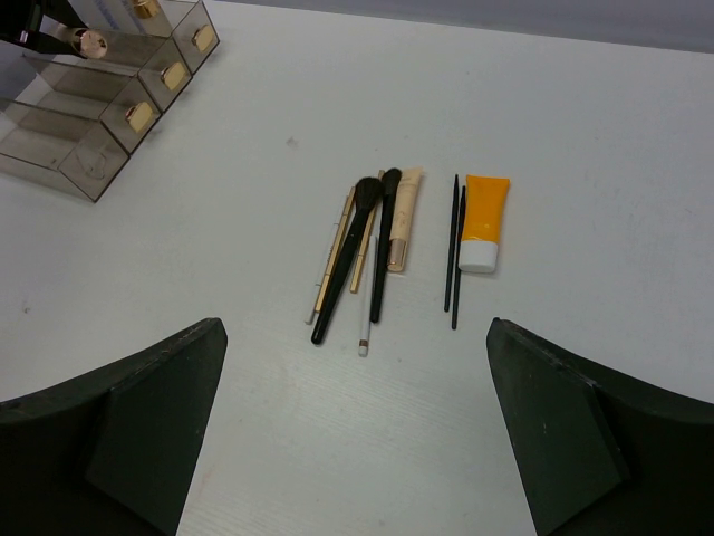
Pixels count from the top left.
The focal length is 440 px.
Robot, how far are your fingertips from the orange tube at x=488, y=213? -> My estimate: 325 millimetres.
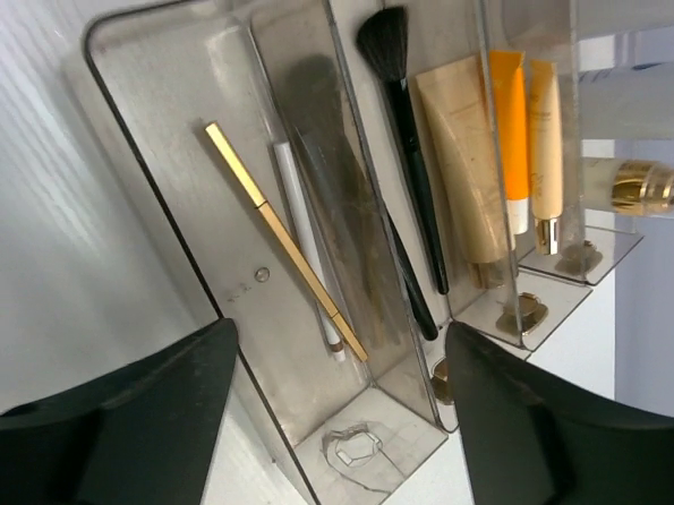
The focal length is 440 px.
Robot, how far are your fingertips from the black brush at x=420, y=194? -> My estimate: 140 millimetres.
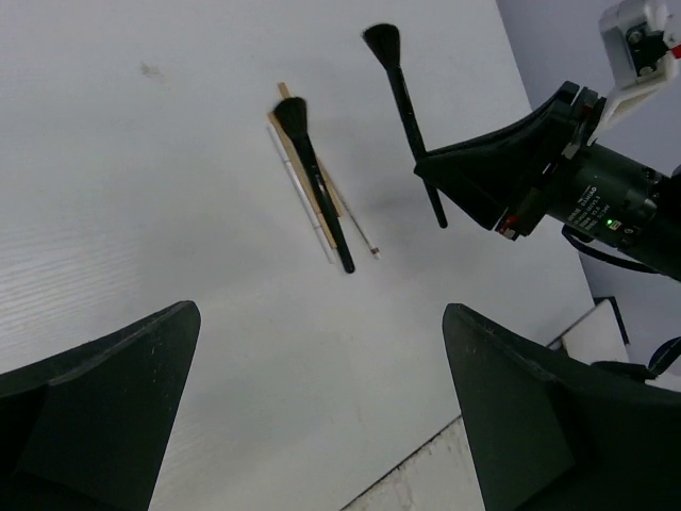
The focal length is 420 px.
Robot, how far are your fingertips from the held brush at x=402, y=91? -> My estimate: 237 millimetres.
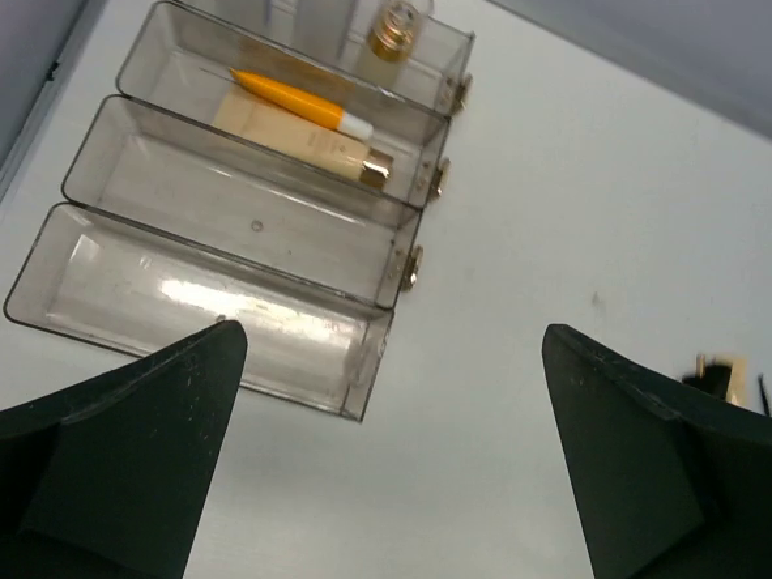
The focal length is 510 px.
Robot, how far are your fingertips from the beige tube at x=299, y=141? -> My estimate: 287 millimetres.
